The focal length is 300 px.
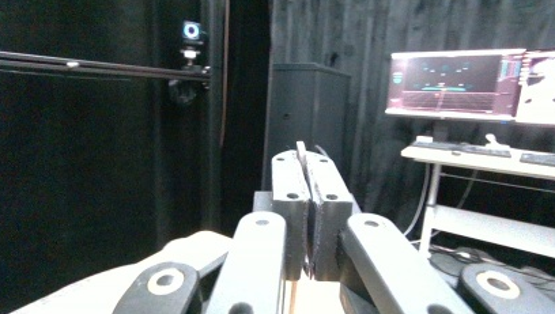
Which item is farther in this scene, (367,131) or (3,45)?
(367,131)

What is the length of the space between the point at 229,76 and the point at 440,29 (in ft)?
4.26

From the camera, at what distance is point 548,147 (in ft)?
5.08

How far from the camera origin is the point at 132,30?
3.995 feet

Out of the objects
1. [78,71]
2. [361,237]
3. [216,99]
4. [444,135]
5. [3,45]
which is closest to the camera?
[361,237]

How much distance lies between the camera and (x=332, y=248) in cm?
8.0

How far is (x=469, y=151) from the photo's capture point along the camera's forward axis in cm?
142.8

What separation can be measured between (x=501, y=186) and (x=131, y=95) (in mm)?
1975

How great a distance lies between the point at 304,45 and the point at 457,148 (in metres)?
1.31

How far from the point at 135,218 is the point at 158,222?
13.2 centimetres

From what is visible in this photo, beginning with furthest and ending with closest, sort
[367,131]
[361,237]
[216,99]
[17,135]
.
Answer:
[367,131], [216,99], [17,135], [361,237]

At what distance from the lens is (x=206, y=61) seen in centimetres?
146.7

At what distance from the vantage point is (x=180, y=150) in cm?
152.3

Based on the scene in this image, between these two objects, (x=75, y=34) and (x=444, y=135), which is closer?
(x=75, y=34)

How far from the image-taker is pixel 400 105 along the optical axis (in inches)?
68.74

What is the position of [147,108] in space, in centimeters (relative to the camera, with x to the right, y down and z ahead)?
(-59.1, -22.3, 133.4)

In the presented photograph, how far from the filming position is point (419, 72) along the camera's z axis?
5.476 feet

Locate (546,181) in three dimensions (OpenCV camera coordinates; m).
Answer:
(1.399, 0.128, 1.544)

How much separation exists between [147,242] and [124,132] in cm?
56.1

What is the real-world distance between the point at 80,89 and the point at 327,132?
1.24 meters

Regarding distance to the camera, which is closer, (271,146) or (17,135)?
(17,135)

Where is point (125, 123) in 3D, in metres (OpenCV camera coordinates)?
(-0.651, -0.146, 1.258)

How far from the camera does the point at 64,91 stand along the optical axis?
1048 mm
